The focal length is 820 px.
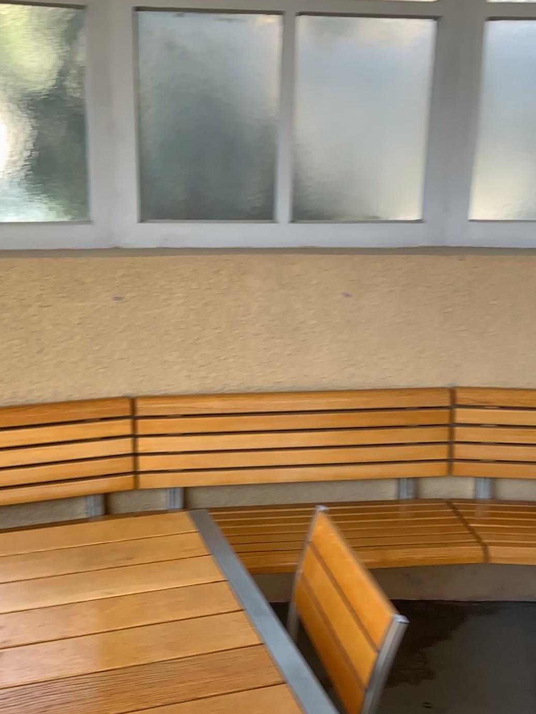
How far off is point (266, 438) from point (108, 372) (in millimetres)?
562

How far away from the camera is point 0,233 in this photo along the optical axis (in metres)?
2.50

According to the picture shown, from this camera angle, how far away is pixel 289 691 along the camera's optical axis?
52.8 inches

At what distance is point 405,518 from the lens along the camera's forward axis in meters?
2.63

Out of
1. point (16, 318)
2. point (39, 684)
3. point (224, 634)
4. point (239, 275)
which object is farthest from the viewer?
point (239, 275)

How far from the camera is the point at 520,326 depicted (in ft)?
9.26

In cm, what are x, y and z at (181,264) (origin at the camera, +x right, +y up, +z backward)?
(-27, 29, -261)

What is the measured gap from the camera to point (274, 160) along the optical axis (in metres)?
2.76

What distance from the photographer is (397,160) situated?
2.83 m

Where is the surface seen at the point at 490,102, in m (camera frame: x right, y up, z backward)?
(0.75, 0.86, -2.81)

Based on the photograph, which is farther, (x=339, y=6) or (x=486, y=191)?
(x=486, y=191)

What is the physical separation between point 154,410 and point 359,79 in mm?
1281

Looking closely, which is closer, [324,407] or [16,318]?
[16,318]

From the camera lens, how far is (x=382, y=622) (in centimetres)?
152

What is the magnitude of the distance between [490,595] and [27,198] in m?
2.12

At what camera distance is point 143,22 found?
2.58 meters

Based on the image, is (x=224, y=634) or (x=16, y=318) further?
(x=16, y=318)

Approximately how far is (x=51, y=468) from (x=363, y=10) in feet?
5.82

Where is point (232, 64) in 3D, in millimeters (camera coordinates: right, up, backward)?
(-117, 948, -2663)

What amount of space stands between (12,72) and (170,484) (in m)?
1.39

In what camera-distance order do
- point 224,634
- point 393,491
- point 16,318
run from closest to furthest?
point 224,634 → point 16,318 → point 393,491

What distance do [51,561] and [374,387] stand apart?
142 centimetres

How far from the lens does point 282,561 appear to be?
233cm
